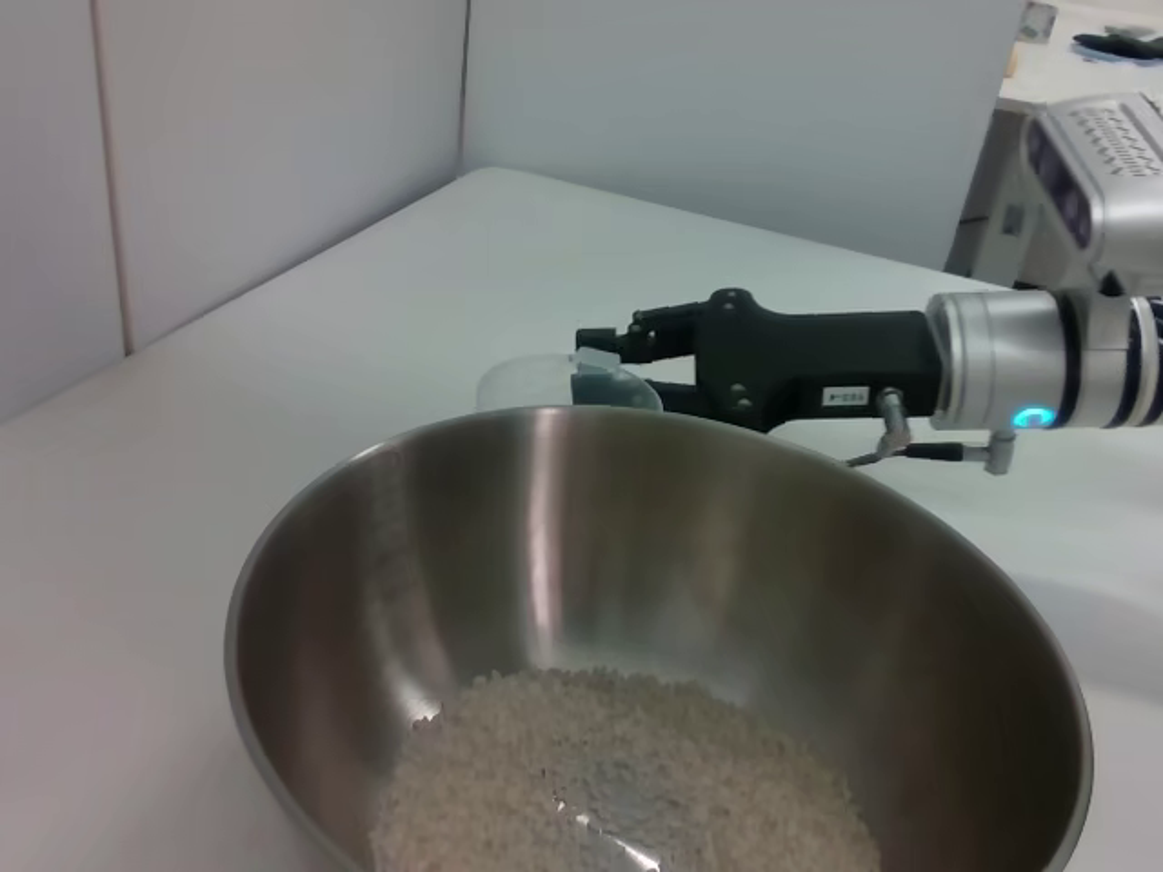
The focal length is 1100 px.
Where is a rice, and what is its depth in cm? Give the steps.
Pixel: (618, 771)
Edge pixels: (395, 772), (831, 772)
Size in the image = 831 - 395 = 436 px
Physical size: about 13.8 cm
Distance = focal length * physical size / size in the image = 1100 * 13.8 / 436 = 34.8 cm
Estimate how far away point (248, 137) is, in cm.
59.5
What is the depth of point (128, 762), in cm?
34.4
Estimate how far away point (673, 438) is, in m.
0.384
